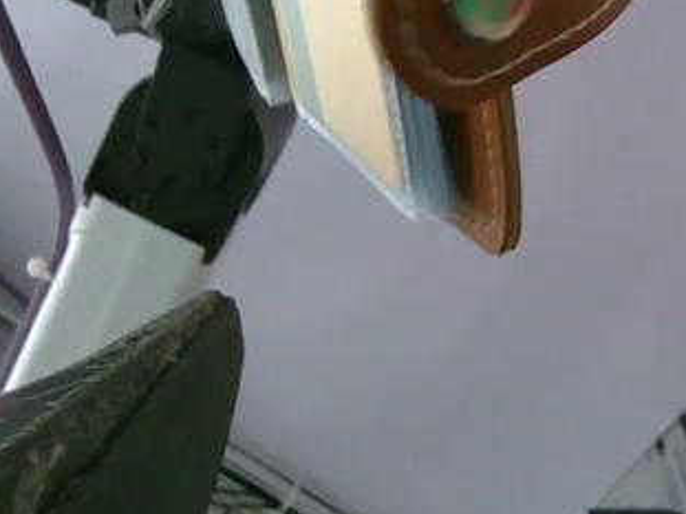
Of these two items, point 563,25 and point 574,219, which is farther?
point 574,219

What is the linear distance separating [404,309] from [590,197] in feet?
0.562

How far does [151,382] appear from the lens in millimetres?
119

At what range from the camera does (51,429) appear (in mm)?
97

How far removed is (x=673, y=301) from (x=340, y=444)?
299 millimetres

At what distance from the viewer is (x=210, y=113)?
359 millimetres

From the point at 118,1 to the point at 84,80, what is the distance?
38.2 cm

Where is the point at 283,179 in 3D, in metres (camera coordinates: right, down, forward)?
(-0.042, -0.059, 0.735)

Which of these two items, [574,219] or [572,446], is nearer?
[574,219]

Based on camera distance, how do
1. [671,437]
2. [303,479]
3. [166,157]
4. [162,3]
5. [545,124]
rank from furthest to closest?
1. [303,479]
2. [671,437]
3. [545,124]
4. [166,157]
5. [162,3]

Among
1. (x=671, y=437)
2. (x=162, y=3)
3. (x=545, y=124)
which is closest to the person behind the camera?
(x=162, y=3)

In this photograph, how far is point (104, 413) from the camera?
0.107m

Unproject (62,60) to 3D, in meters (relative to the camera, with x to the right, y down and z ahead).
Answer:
(-0.195, -0.141, 0.718)

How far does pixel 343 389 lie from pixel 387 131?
0.670m

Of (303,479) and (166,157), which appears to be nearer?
(166,157)

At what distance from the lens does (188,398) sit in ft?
0.431

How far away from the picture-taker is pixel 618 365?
755 millimetres

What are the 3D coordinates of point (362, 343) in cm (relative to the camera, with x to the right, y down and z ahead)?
(1.9, 6.8, 78.0)

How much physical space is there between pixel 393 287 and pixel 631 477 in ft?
0.852

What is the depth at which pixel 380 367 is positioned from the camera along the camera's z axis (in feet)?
2.579

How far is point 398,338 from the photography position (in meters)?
0.773

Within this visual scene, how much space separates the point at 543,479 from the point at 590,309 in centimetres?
16.3

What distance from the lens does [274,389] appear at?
80.6cm
